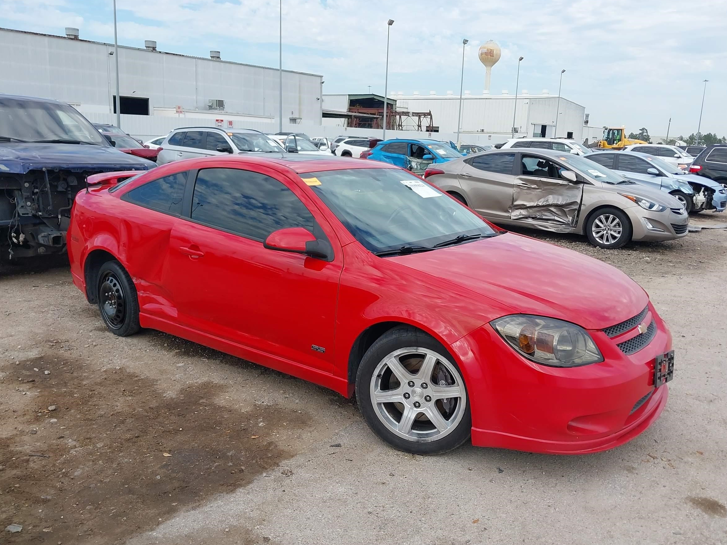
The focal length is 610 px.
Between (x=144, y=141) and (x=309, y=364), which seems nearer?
(x=309, y=364)

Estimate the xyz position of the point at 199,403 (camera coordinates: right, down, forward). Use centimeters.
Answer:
(-107, 85, 401)

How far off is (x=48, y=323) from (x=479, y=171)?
7.88 meters

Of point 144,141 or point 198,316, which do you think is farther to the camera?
point 144,141

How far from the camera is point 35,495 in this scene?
117 inches

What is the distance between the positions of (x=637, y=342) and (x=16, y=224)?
5.97 metres

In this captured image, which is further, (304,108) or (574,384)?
(304,108)

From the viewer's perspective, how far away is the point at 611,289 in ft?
11.5

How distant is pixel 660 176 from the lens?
1445cm

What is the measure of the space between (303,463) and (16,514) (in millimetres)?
1365

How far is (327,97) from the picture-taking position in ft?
255

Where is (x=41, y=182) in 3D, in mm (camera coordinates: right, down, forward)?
(-3344, -932, 6385)

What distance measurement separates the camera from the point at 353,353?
3521 mm

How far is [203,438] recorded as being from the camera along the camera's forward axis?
3.56 metres

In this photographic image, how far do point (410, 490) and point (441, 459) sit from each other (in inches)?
13.6

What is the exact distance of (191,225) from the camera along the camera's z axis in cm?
435

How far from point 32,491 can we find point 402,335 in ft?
6.52

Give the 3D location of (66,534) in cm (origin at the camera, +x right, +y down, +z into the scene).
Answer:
(-130, 115, 270)

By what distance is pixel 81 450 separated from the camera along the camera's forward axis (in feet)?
11.2

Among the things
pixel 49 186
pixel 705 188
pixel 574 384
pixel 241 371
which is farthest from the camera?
pixel 705 188

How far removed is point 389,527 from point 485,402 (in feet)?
2.49

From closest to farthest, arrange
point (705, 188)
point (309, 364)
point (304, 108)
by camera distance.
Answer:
point (309, 364)
point (705, 188)
point (304, 108)

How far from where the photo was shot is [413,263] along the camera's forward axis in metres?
3.48
